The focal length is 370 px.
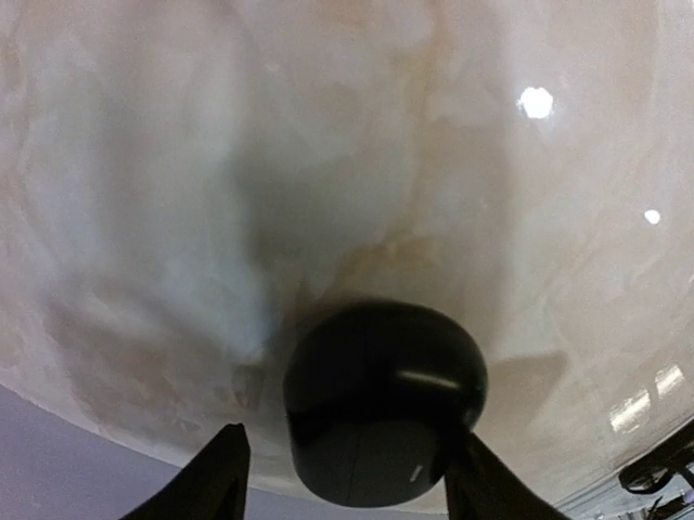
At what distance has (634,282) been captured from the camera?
7.1 centimetres

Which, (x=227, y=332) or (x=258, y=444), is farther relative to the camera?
(x=258, y=444)

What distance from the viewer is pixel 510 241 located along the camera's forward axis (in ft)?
0.212

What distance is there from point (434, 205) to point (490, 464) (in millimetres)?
60

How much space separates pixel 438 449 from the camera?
0.070m

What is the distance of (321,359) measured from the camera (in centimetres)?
6.6

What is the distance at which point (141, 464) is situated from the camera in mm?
129

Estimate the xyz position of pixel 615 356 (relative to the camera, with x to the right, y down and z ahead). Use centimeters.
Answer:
(8.2, 3.1, 8.8)

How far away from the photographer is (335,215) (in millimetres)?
62

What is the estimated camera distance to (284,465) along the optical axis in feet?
0.399

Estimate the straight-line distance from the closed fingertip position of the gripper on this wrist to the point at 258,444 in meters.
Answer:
0.037

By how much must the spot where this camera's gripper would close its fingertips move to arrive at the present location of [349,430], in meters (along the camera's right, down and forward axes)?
(0.001, -0.018, -0.026)

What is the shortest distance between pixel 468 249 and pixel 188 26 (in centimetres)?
6.0

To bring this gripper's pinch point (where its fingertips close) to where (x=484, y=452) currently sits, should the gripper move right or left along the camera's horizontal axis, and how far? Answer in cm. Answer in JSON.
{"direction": "right", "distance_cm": 3.3}

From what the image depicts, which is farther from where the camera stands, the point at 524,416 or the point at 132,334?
the point at 524,416

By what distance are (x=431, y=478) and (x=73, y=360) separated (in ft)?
0.357

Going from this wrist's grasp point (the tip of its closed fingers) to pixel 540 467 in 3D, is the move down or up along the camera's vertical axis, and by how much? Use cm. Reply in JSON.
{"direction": "down", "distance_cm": 4.7}

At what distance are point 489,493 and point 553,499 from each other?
0.637 ft

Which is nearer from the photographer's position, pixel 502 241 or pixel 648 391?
pixel 502 241

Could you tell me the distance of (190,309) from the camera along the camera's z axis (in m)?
0.075

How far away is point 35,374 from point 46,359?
1.9cm

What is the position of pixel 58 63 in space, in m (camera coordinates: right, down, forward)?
(-0.049, -0.033, 0.044)

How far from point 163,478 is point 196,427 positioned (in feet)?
0.194

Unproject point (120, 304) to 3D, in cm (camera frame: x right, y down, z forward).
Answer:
(-5.2, 1.2, 7.5)

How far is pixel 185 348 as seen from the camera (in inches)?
3.26
